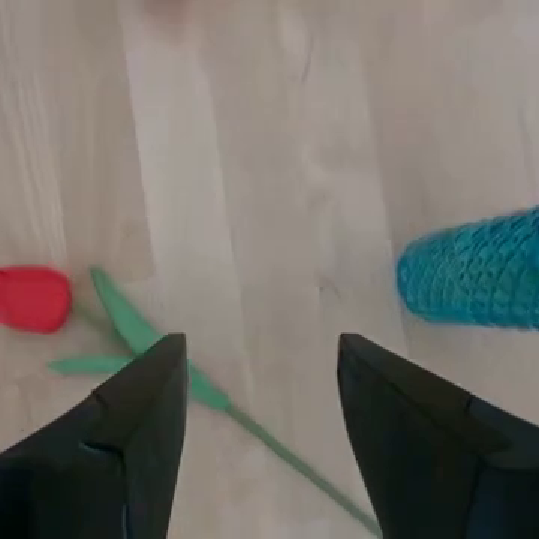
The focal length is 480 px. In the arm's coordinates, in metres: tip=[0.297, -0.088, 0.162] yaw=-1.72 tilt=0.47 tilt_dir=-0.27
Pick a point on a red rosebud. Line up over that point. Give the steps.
Red rosebud: pixel (26, 297)
Where the gripper would land: (216, 335)
Gap right in the image ≈ -0.099 m
Gap up in the image ≈ 0.020 m
Image right, in the arm's axes = (cos(yaw), sin(yaw)) = (cos(-1.72), sin(-1.72)) = (-0.149, -0.989)
Image up, in the arm's axes = (-sin(yaw), cos(yaw)) = (0.989, -0.149)
Move = gap right * image right + gap up * image up = -0.099 * (-0.149, -0.989) + 0.020 * (0.989, -0.149) = (0.035, 0.095) m
New position = tip + move = (0.297, -0.088) + (0.035, 0.095) = (0.332, 0.007) m
Distance to move = sqrt(0.035^2 + 0.095^2) = 0.101 m
Lined up to begin with (within 0.02 m)? 0.101 >= 0.02, so no
